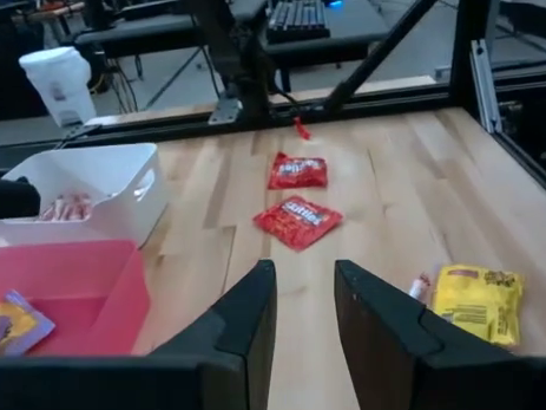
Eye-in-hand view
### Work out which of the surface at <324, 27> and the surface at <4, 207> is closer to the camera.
The surface at <4, 207>

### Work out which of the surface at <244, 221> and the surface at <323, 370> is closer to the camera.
The surface at <323, 370>

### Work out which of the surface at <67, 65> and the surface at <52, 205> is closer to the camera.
The surface at <52, 205>

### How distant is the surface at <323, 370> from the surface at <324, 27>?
Roughly 0.860 m

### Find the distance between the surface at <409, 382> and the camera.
Roughly 0.061 m

